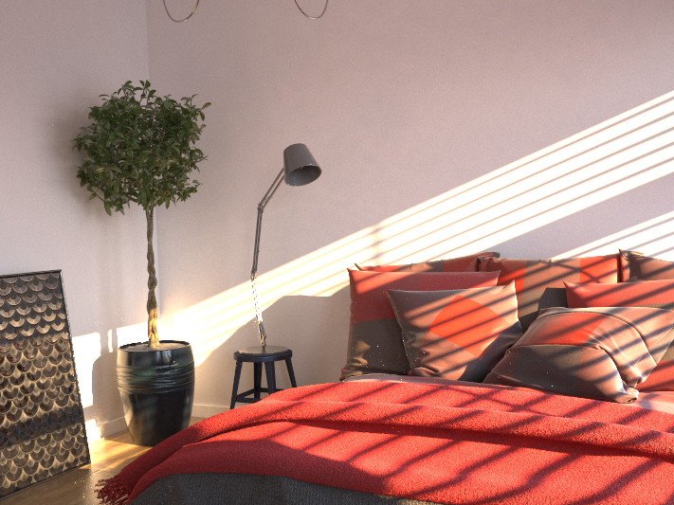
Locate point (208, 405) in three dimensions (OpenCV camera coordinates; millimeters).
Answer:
(-814, 964, 5241)

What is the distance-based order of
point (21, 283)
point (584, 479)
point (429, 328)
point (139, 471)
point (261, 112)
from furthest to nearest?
point (261, 112)
point (21, 283)
point (429, 328)
point (139, 471)
point (584, 479)

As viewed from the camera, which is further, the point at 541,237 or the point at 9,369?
the point at 541,237

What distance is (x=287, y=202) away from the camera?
4936mm

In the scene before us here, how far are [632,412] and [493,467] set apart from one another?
0.55m

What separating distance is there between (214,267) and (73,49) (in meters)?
1.51

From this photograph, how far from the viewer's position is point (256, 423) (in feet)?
9.25

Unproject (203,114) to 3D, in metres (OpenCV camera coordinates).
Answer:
(-0.74, -0.77, 4.66)

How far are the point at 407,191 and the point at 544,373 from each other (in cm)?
161

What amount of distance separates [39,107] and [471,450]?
308 centimetres

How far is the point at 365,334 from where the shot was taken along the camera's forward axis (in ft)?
13.0

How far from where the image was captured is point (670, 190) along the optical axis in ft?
13.4

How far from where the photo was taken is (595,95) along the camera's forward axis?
13.8 ft

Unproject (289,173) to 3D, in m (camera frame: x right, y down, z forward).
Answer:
(-0.24, -0.40, 4.28)

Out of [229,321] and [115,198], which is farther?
[229,321]

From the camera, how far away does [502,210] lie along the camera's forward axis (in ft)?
14.5

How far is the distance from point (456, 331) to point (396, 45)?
1741 mm

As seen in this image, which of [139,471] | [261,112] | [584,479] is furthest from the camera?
[261,112]

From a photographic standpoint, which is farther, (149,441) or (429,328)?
(149,441)

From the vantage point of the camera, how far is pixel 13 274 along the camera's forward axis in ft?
13.1

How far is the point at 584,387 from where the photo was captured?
3174 mm

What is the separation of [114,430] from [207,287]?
1028 mm

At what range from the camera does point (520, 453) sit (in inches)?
95.5
